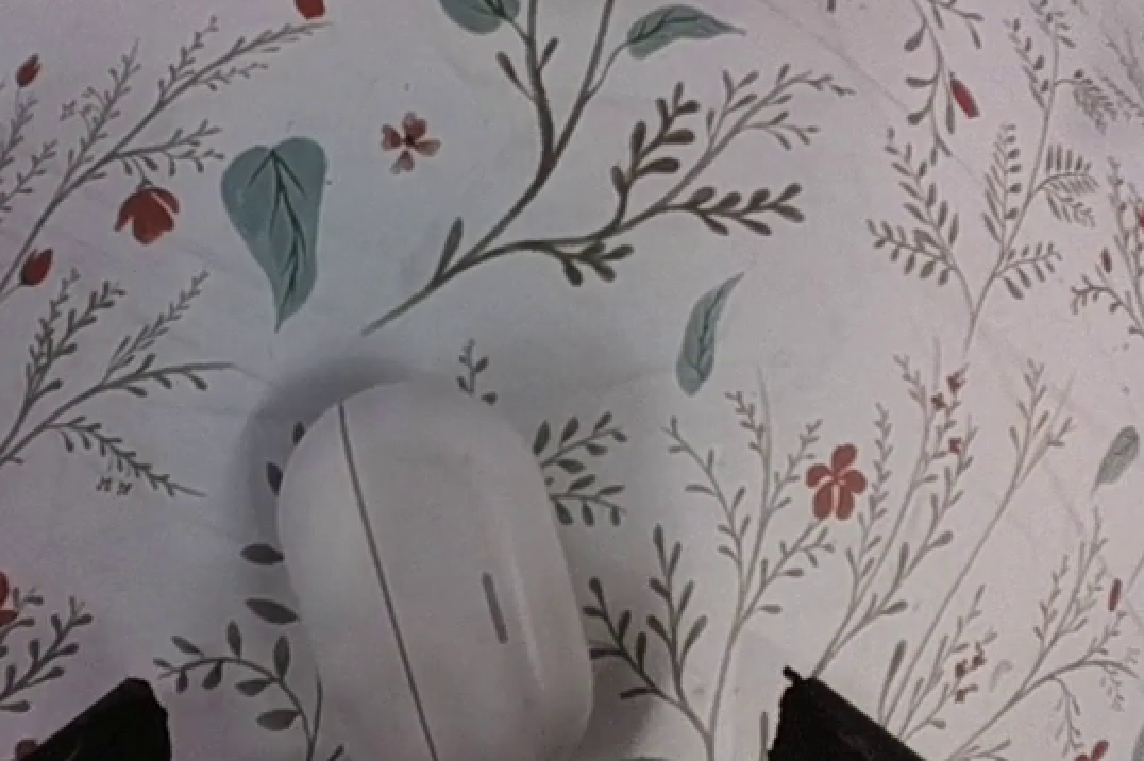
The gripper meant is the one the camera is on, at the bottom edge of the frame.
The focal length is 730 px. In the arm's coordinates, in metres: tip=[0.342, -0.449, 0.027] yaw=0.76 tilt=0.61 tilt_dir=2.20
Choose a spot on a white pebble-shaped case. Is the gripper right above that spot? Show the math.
White pebble-shaped case: pixel (434, 596)
Spot straight below the gripper: (472, 729)
Error right in the image ≈ -0.005 m
Error up in the image ≈ 0.020 m
Image right, in the arm's axes = (cos(yaw), sin(yaw)) = (cos(0.76), sin(0.76)) = (0.725, 0.689)
Image up, in the arm's axes = (-sin(yaw), cos(yaw)) = (-0.689, 0.725)
Move = error right × image right + error up × image up = -0.005 × (0.725, 0.689) + 0.020 × (-0.689, 0.725) = (-0.017, 0.011) m
New position = tip + move = (0.342, -0.449) + (-0.017, 0.011) = (0.325, -0.438) m
Distance to move = √((-0.017)² + 0.011²) = 0.02025 m
Lined up (within 0.02 m)? 0.02025 ≥ 0.02, so no
